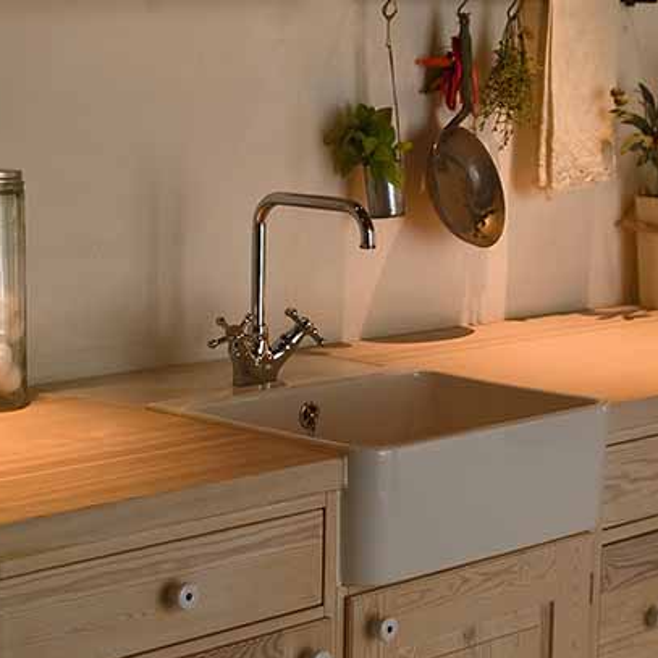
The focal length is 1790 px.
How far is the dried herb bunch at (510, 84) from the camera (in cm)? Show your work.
Edges: (519, 6), (499, 146)
Physical span ≈ 24.3 cm
Apparent span = √((519 − 499)² + (146 − 6)²) = 141 px
Distance from the camera = focal length × physical span ÷ apparent span = 1790 × 24.3 ÷ 141 = 308.5 cm
